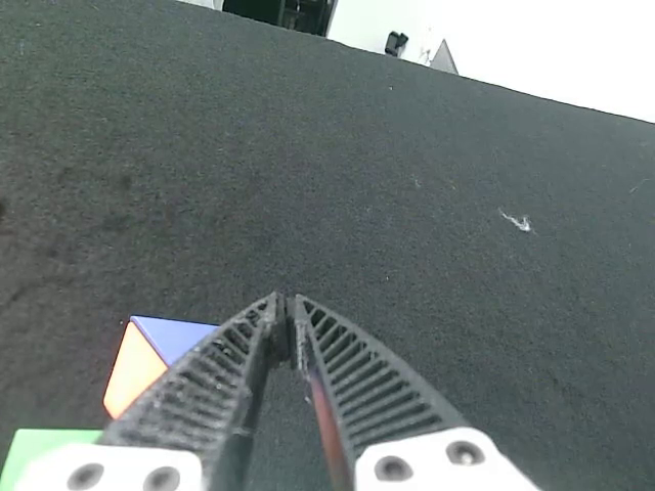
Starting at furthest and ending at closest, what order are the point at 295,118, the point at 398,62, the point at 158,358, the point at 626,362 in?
the point at 398,62 > the point at 295,118 > the point at 626,362 > the point at 158,358

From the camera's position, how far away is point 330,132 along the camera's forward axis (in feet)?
0.98

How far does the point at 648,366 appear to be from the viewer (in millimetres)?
237

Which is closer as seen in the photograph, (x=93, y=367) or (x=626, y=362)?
(x=93, y=367)

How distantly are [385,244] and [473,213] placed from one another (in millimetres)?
68

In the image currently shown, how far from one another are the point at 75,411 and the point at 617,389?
0.24 m

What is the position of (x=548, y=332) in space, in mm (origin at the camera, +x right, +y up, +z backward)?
(115, -48, -237)

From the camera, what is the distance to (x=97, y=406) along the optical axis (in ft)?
0.57

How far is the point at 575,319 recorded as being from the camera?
0.807 ft

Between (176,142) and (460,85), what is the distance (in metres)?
0.23

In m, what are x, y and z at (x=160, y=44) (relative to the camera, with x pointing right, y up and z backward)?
(-0.110, 0.132, -0.319)

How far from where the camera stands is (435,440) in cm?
7.9

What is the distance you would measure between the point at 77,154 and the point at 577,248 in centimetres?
28.9

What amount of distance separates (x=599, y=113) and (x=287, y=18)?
968 mm

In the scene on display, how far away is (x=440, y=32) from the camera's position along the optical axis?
1027mm

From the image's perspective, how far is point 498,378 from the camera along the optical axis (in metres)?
0.21

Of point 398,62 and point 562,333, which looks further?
point 398,62

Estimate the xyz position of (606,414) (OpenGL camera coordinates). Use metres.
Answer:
(0.131, -0.082, -0.215)

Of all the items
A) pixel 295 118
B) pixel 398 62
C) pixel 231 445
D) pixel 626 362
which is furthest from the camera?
pixel 398 62

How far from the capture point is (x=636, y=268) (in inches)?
11.09

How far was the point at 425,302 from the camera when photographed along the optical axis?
23.2 centimetres

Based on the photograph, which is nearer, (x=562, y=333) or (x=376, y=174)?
(x=562, y=333)

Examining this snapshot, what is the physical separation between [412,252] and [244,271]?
0.301 ft
